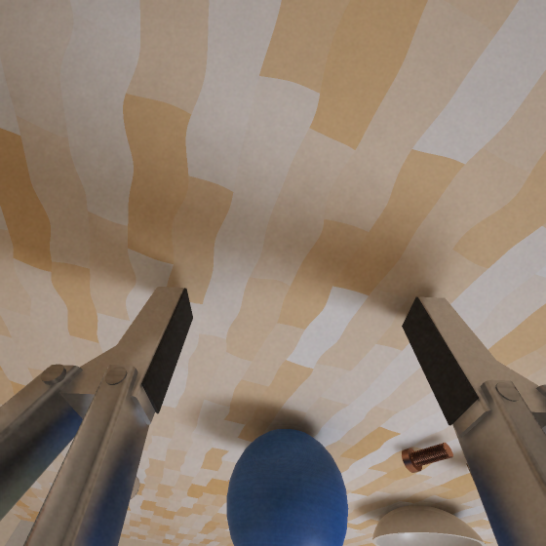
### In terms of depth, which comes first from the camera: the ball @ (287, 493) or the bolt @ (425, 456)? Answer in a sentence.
In the comparison between the ball @ (287, 493) and the bolt @ (425, 456), the closer to the camera is the ball.

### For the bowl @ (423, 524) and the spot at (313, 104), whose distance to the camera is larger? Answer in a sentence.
Of the bowl @ (423, 524) and the spot at (313, 104), the camera is farther from the bowl @ (423, 524).

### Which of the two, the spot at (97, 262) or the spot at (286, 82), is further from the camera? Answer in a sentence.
Seen from the camera, of the spot at (97, 262) and the spot at (286, 82) the further one is the spot at (97, 262).

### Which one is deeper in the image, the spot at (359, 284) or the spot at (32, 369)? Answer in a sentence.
Comparing the spot at (359, 284) and the spot at (32, 369), the more distant object is the spot at (32, 369).

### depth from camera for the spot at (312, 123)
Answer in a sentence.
Relative to the camera, the spot at (312, 123) sits at a depth of 0.068 m.

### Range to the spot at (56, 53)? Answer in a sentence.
The camera sees the spot at (56, 53) at a depth of 0.063 m.

